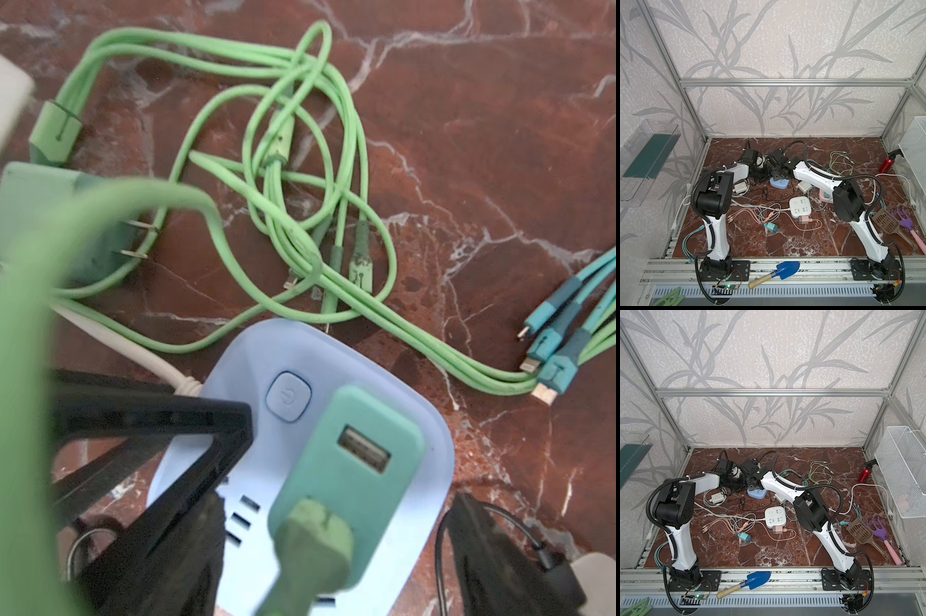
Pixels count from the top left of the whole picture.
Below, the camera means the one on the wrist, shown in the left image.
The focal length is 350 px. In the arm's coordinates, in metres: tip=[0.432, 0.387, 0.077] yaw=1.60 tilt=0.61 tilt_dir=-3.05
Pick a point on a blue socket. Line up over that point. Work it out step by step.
Blue socket: pixel (334, 351)
Going straight down, the gripper lands at: (328, 508)
Offset right in the picture ≈ 0.000 m
Offset up in the picture ≈ 0.040 m
Picture right, in the arm's axes = (cos(yaw), sin(yaw)) = (cos(1.60), sin(1.60)) = (-0.029, 1.000)
Picture up, in the arm's axes = (-sin(yaw), cos(yaw)) = (-1.000, -0.029)
Move = offset right * picture right + offset up * picture up = 0.000 * (-0.029, 1.000) + 0.040 * (-1.000, -0.029) = (-0.040, -0.001) m
New position = tip + move = (0.432, 0.387) + (-0.040, -0.001) = (0.392, 0.386) m
Length of the move = sqrt((-0.040)^2 + (-0.001)^2) = 0.040 m
Already lined up (within 0.02 m)? 0.040 >= 0.02, so no
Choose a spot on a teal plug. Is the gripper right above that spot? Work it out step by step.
Teal plug: pixel (321, 480)
Going straight down, the gripper lands at: (328, 508)
Offset right in the picture ≈ -0.001 m
Offset up in the picture ≈ 0.011 m
Picture right, in the arm's axes = (cos(yaw), sin(yaw)) = (cos(1.60), sin(1.60)) = (-0.029, 1.000)
Picture up, in the arm's axes = (-sin(yaw), cos(yaw)) = (-1.000, -0.029)
Move = offset right * picture right + offset up * picture up = -0.001 * (-0.029, 1.000) + 0.011 * (-1.000, -0.029) = (-0.011, -0.001) m
New position = tip + move = (0.432, 0.387) + (-0.011, -0.001) = (0.421, 0.386) m
Length of the move = sqrt((-0.011)^2 + (-0.001)^2) = 0.011 m
Lined up (within 0.02 m)? 0.011 < 0.02, so yes
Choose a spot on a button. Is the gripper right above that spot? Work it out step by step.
Button: pixel (288, 395)
Going straight down, the gripper lands at: (328, 508)
Offset right in the picture ≈ -0.016 m
Offset up in the picture ≈ 0.024 m
Picture right, in the arm's axes = (cos(yaw), sin(yaw)) = (cos(1.60), sin(1.60)) = (-0.029, 1.000)
Picture up, in the arm's axes = (-sin(yaw), cos(yaw)) = (-1.000, -0.029)
Move = offset right * picture right + offset up * picture up = -0.016 * (-0.029, 1.000) + 0.024 * (-1.000, -0.029) = (-0.024, -0.017) m
New position = tip + move = (0.432, 0.387) + (-0.024, -0.017) = (0.408, 0.370) m
Length of the move = sqrt((-0.024)^2 + (-0.017)^2) = 0.029 m
Lined up (within 0.02 m)? 0.029 >= 0.02, so no
